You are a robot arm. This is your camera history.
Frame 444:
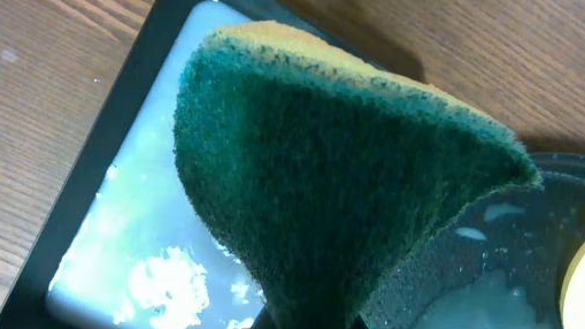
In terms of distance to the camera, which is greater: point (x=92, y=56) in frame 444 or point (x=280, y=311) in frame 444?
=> Point (x=92, y=56) in frame 444
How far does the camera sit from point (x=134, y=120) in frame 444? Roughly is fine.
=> 26 cm
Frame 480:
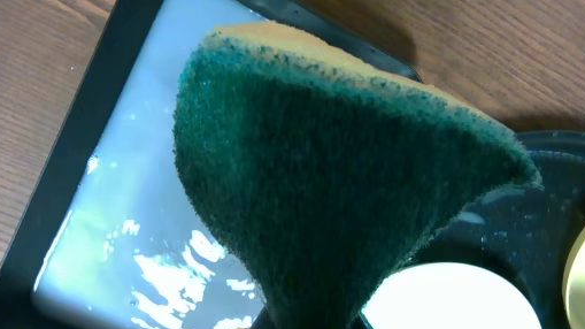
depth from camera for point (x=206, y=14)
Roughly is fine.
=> 25 cm
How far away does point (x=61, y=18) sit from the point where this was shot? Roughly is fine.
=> 25 cm
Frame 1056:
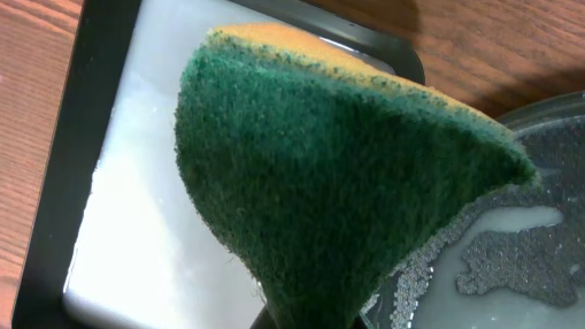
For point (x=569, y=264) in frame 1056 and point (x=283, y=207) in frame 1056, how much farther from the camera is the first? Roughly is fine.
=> 16 cm
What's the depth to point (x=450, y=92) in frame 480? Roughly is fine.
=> 27 cm
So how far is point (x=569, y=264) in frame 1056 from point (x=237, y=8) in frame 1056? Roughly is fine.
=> 27 cm
